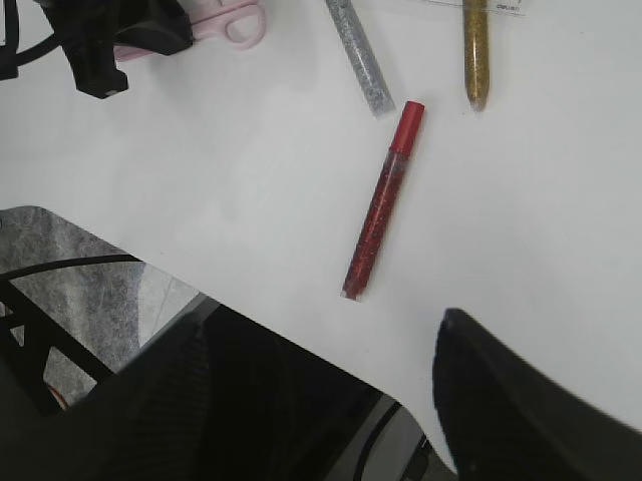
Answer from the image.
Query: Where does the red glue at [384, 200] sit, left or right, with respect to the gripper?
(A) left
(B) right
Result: (B) right
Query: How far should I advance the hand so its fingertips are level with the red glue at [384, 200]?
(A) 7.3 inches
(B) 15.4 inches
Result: (A) 7.3 inches
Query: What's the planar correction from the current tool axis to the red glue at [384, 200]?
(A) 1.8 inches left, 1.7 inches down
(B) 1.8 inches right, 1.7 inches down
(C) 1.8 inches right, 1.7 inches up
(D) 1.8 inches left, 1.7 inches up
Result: (B) 1.8 inches right, 1.7 inches down
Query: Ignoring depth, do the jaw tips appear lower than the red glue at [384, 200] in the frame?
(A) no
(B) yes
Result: (B) yes
